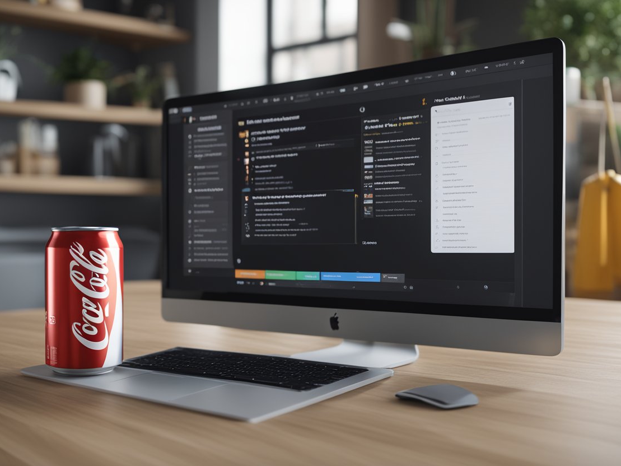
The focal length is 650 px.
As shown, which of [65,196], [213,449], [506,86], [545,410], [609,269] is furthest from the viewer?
[65,196]

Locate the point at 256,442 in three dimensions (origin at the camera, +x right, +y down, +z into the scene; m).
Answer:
(-0.05, 0.18, 0.56)

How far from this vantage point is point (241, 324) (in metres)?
1.02

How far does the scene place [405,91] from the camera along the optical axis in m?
0.88

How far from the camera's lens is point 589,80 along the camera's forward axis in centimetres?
313

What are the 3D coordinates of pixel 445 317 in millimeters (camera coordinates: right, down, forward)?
(170, 106, 824)

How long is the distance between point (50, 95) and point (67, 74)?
14.4 inches

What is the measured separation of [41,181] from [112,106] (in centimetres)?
77

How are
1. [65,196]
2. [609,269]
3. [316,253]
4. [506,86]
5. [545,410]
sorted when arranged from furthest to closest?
[65,196], [609,269], [316,253], [506,86], [545,410]

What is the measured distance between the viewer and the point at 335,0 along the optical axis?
13.8ft

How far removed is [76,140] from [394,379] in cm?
372

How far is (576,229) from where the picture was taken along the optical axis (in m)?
2.65

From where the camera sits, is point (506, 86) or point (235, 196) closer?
point (506, 86)

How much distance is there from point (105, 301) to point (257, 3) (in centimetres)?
399

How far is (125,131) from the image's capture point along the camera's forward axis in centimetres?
413

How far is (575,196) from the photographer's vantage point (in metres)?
2.97

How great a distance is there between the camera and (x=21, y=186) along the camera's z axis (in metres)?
3.54

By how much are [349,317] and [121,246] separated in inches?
12.8

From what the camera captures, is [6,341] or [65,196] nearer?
[6,341]

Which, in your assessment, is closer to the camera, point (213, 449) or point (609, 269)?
point (213, 449)

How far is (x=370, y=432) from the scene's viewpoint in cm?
59

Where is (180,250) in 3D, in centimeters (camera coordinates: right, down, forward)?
(-22, 3, 110)

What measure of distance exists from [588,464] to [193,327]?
894 millimetres
